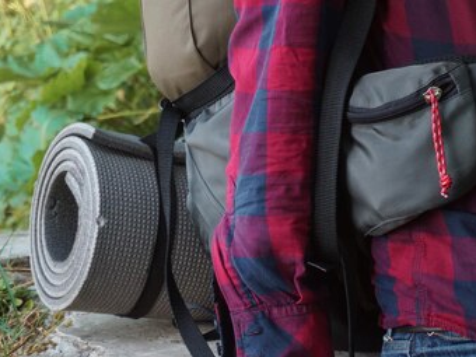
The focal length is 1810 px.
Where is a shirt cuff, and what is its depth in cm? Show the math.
Pixel: (282, 340)
Edge pixels: (235, 340), (331, 339)
Size in the image = √((331 − 235)² + (340 − 339)²) = 96 px
True size ≈ 9.9 cm
Distance = focal length × true size / size in the image = 1810 × 9.9 / 96 = 186.7 cm
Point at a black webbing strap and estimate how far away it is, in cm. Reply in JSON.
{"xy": [170, 219], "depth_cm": 233.6}
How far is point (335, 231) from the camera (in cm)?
188.0
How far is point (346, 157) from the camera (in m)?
1.883
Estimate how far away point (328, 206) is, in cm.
187.6
